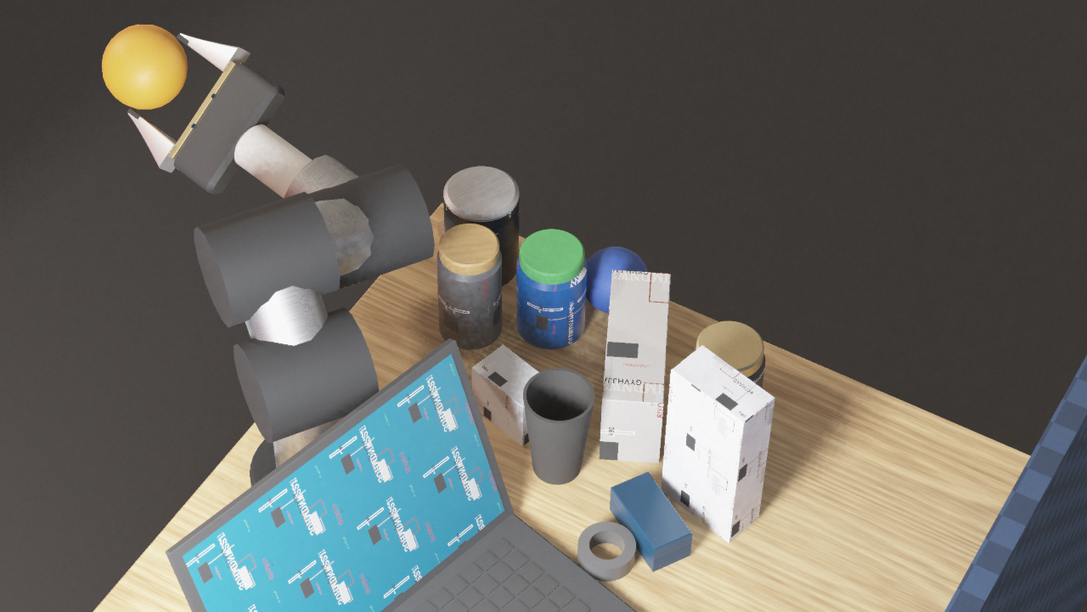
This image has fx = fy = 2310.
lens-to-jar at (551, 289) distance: 2.18 m
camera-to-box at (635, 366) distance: 2.13 m
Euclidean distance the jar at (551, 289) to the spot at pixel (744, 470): 0.28 m
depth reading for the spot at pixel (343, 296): 3.33 m
